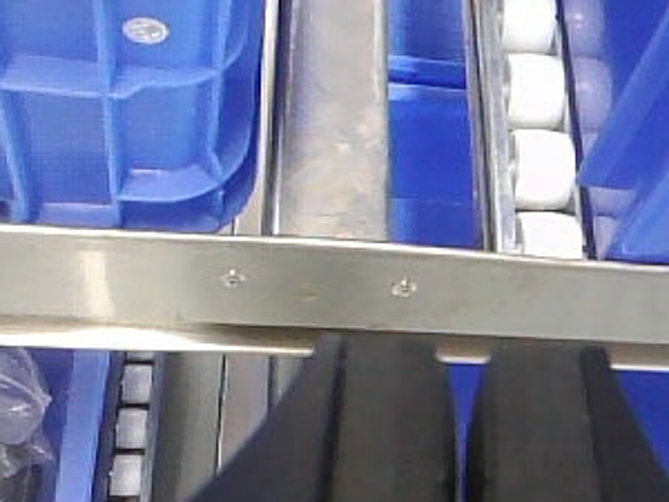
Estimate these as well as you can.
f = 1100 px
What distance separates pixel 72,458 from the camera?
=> 28.3 inches.
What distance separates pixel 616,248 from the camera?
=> 14.0 inches.
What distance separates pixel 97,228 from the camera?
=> 13.1 inches.
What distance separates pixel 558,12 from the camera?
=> 17.0 inches.
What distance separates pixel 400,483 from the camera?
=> 3.8 inches.
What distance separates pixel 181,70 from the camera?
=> 10.9 inches.
